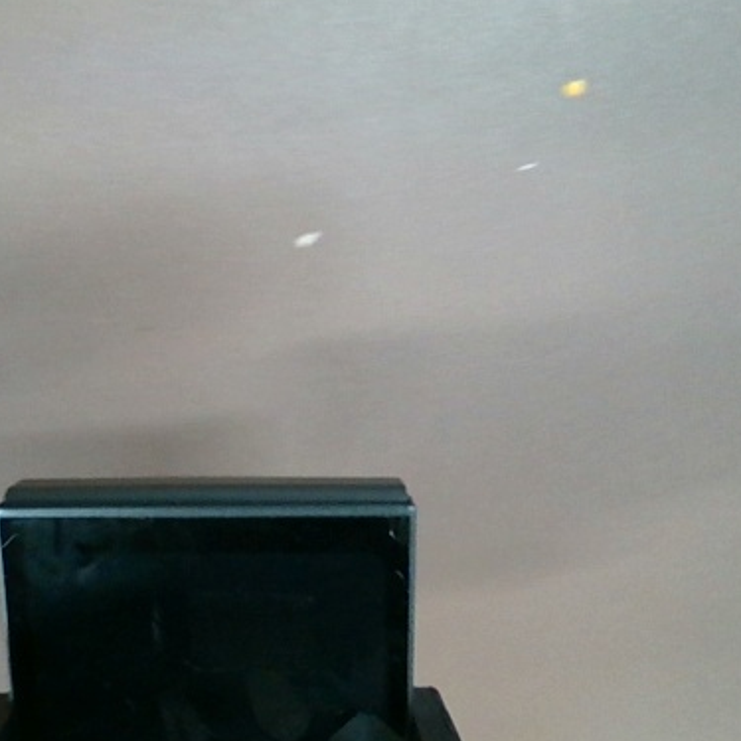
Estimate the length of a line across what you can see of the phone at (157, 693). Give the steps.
Physical size ≈ 7.1 cm
Opposite edges: (12, 693), (410, 693)
Size in the image = 410 - 12 = 398 px
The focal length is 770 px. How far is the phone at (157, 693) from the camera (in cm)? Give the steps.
Distance = focal length * physical size / size in the image = 770 * 7.1 / 398 = 13.7 cm
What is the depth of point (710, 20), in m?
0.200
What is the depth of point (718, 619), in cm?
26.8
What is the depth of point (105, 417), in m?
0.226
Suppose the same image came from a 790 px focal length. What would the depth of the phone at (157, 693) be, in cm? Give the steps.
Distance = focal length * physical size / size in the image = 790 * 7.1 / 398 = 14.1 cm
